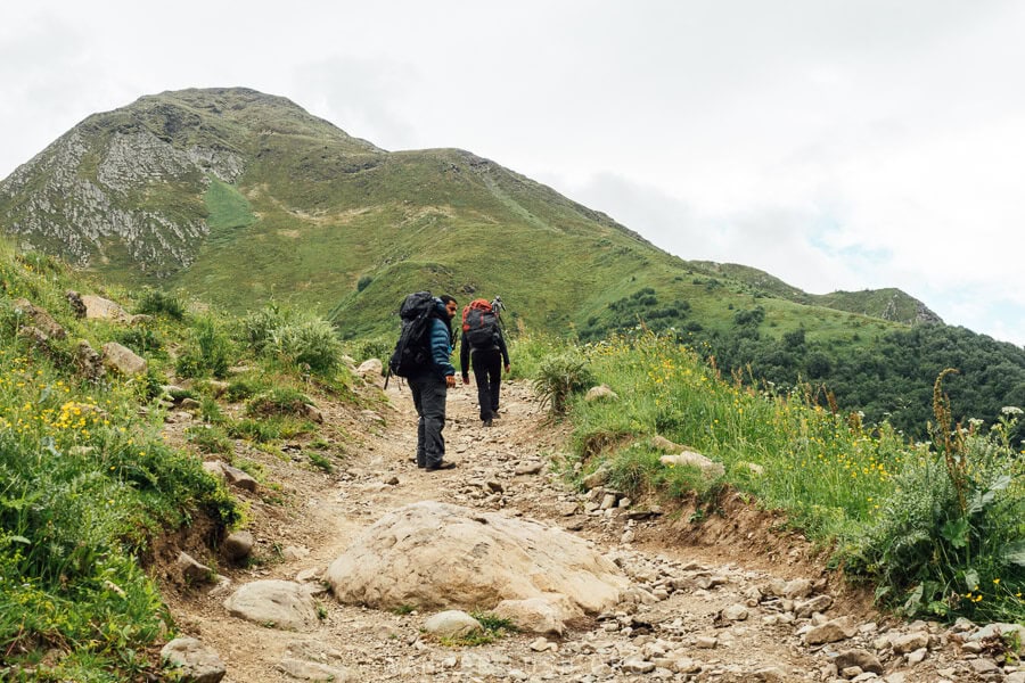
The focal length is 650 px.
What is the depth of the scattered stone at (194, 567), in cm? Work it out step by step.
Edges: (177, 557), (212, 580)
Physical size ≈ 31.1 cm
Size in pixels = √((212 - 177)² + (580 - 557)²) = 42 px
Depth = focal length × physical size / size in pixels = 650 × 31.1 / 42 = 481.3 cm
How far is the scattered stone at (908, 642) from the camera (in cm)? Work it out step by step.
Edges: (891, 648), (929, 637)
Physical size ≈ 22.6 cm
Size in pixels = √((929 - 891)² + (648 - 637)²) = 40 px
Depth = focal length × physical size / size in pixels = 650 × 22.6 / 40 = 367.3 cm
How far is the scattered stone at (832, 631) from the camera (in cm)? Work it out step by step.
Edges: (802, 640), (855, 625)
Physical size ≈ 35.2 cm
Size in pixels = √((855 - 802)² + (640 - 625)²) = 55 px
Depth = focal length × physical size / size in pixels = 650 × 35.2 / 55 = 416.0 cm
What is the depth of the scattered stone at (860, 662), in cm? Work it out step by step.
Edges: (831, 661), (880, 663)
Physical size ≈ 28.3 cm
Size in pixels = √((880 - 831)² + (663 - 661)²) = 49 px
Depth = focal length × physical size / size in pixels = 650 × 28.3 / 49 = 375.4 cm
